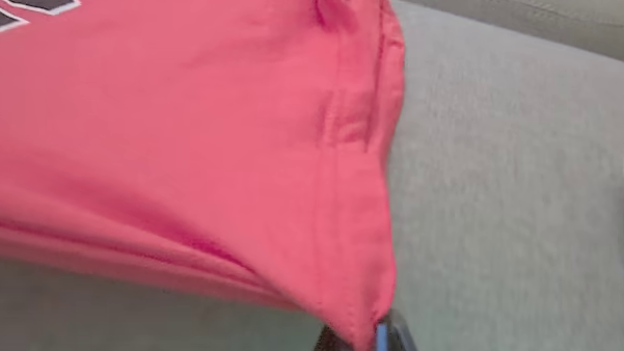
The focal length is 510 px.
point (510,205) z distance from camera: 19.9 centimeters
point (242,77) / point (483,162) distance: 10.5 centimeters
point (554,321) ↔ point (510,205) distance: 5.4 centimeters
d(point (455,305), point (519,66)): 17.9 centimeters
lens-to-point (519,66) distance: 29.2 centimeters
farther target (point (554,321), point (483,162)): point (483,162)
